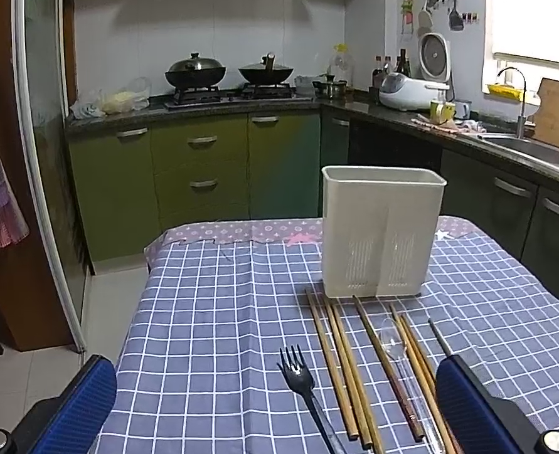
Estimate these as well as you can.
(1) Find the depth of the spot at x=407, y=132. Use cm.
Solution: 135.3 cm
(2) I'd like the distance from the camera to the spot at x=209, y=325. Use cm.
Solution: 43.7 cm
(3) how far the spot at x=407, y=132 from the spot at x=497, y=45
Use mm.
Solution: 753 mm
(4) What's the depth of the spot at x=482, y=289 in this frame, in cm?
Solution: 49.7 cm
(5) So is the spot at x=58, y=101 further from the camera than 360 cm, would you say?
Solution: nope
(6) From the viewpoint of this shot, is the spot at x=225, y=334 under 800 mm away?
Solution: yep
